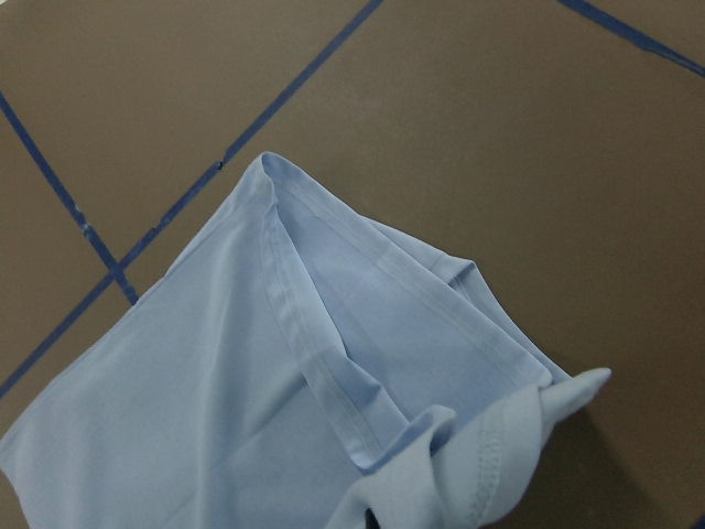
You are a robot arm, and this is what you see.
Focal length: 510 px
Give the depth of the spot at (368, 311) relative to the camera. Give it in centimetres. About 34.3 cm.
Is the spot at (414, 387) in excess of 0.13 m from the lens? yes
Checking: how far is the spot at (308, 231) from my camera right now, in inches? The spot at (308, 231) sits about 14.8 in away.
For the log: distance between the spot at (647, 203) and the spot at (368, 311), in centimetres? Best guess: 18.6 cm.
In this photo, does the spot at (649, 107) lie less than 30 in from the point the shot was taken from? yes
